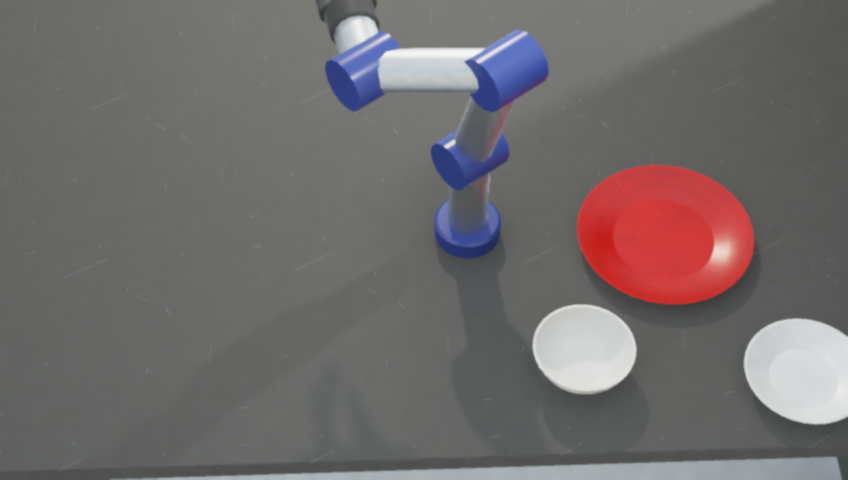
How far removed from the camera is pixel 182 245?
6.747 ft

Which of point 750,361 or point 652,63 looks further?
point 652,63

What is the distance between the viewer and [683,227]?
2.07 meters

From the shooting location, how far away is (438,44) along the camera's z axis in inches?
90.68

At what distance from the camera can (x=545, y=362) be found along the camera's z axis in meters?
1.91

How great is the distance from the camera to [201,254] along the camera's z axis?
6.714ft

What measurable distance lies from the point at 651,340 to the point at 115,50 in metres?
0.99

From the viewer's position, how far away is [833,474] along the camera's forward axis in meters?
2.62

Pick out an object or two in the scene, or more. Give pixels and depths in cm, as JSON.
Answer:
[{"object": "plate", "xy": [665, 234], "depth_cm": 206.0}]

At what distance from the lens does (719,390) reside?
1904 mm

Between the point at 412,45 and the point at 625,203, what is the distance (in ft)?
1.51

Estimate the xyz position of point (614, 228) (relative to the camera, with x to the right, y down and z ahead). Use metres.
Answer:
(0.277, -0.017, 2.067)

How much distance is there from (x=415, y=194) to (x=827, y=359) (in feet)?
2.07

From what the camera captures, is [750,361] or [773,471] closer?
[750,361]

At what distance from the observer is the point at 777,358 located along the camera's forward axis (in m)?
1.93

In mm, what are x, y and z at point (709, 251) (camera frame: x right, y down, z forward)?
(409, 16, 2041)

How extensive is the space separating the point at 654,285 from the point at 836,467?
843mm

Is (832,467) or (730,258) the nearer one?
(730,258)
